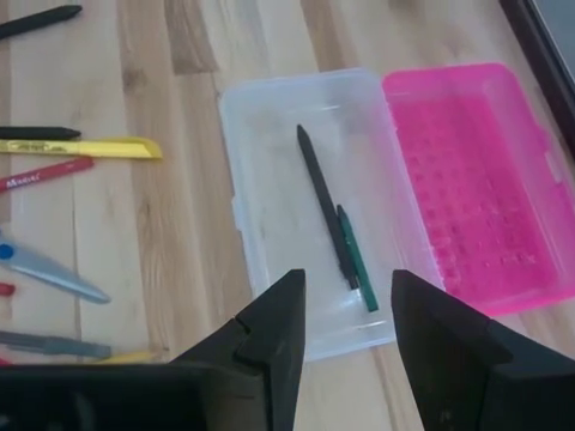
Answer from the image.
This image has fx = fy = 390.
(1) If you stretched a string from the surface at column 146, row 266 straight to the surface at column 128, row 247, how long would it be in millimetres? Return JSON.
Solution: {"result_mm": 20}
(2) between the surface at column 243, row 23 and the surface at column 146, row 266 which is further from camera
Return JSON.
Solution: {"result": "surface at column 243, row 23"}
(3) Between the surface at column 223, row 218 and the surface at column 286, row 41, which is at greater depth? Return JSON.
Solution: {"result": "surface at column 286, row 41"}
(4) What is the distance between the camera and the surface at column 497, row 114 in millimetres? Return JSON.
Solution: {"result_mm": 358}
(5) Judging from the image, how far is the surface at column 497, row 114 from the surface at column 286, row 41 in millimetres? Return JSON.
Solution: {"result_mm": 213}
